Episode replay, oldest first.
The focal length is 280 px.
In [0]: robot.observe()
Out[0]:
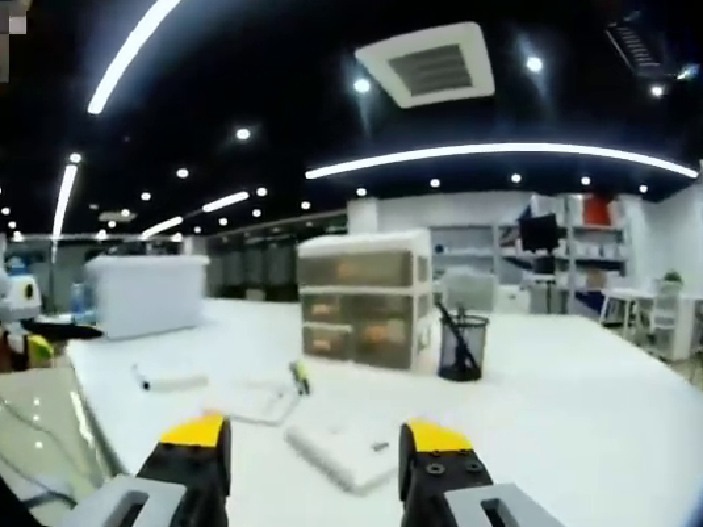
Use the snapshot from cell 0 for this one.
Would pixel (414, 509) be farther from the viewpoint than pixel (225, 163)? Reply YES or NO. NO
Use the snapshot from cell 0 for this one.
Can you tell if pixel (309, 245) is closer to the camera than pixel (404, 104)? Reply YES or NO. YES
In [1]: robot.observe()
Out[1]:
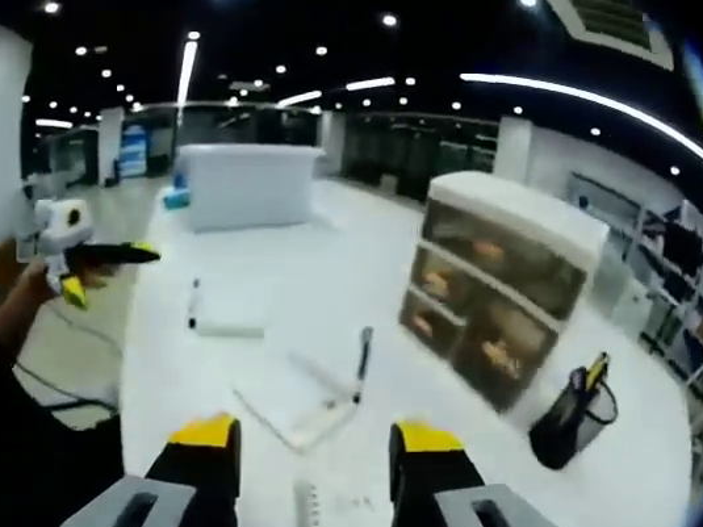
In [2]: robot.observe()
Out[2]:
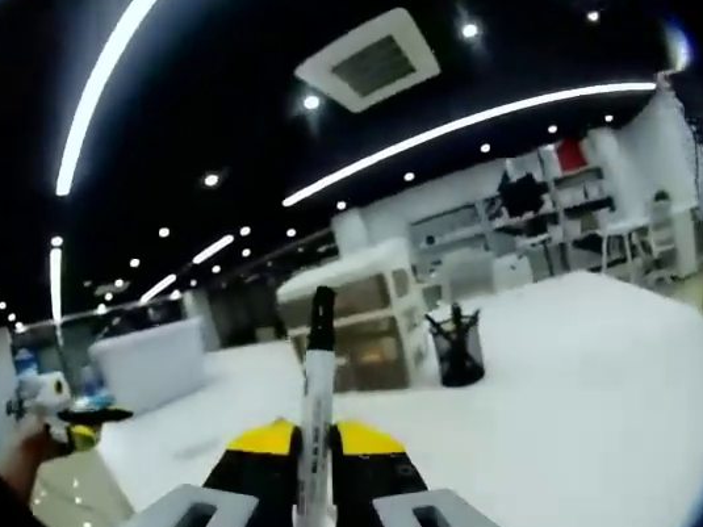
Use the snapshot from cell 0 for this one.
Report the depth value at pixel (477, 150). approximately 3.22 meters
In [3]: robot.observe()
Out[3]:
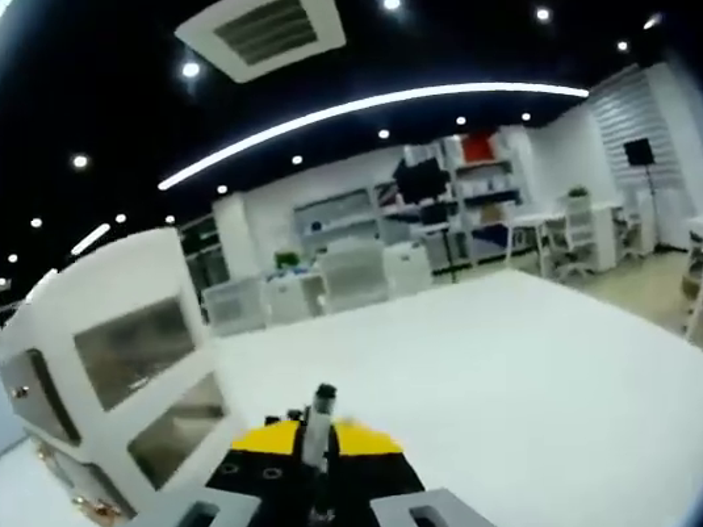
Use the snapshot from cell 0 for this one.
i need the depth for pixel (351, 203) approximately 5.85 meters
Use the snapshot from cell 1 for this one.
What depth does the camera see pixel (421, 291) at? approximately 0.39 meters
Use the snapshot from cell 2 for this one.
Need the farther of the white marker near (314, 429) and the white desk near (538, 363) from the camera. the white desk
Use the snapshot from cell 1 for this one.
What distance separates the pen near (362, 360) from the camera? approximately 0.35 meters
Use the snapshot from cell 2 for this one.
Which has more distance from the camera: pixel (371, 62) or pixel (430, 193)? pixel (430, 193)
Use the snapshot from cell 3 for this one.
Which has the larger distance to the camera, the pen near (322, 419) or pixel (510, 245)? pixel (510, 245)
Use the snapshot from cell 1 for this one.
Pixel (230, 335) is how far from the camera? approximately 0.34 meters
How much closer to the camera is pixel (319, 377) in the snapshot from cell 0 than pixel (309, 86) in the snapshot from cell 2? 1.68 meters
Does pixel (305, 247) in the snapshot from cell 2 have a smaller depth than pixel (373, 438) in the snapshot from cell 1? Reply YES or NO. NO
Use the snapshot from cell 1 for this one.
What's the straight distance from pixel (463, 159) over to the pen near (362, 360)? approximately 5.80 meters
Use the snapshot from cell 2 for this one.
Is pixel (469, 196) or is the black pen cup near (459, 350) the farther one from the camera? pixel (469, 196)
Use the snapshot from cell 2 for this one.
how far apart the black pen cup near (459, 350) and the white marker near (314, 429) approximately 0.35 meters
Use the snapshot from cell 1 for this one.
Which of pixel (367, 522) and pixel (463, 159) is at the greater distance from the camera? pixel (463, 159)
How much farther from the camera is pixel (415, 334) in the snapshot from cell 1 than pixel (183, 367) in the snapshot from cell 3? 0.22 meters
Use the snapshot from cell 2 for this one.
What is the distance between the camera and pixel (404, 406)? approximately 0.38 meters
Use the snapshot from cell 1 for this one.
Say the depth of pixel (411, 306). approximately 0.40 meters
